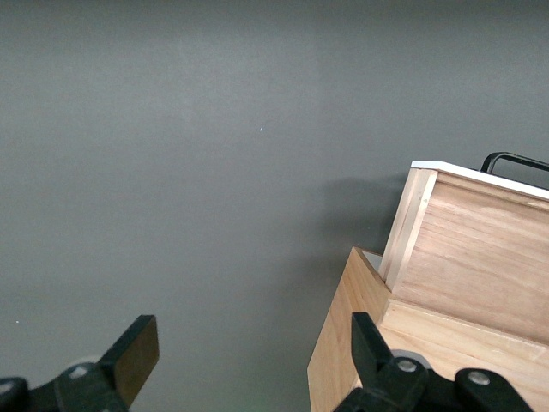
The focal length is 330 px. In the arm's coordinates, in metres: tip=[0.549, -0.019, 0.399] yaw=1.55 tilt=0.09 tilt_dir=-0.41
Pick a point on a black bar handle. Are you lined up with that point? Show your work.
Black bar handle: at (492, 158)
Going straight down, the gripper lands at: (279, 205)
Gap right in the picture ≈ 0.267 m
Gap up in the picture ≈ 0.077 m
Picture right, in the arm's axes = (cos(yaw), sin(yaw)) = (cos(1.55), sin(1.55)) = (0.021, 1.000)
Picture up, in the arm's axes = (-sin(yaw), cos(yaw)) = (-1.000, 0.021)
Move = gap right × picture right + gap up × picture up = 0.267 × (0.021, 1.000) + 0.077 × (-1.000, 0.021) = (-0.071, 0.269) m
New position = tip + move = (0.549, -0.019) + (-0.071, 0.269) = (0.478, 0.250) m
Length of the move = √((-0.071)² + 0.269²) = 0.278 m
Lined up (within 0.02 m)? 0.278 ≥ 0.02, so no
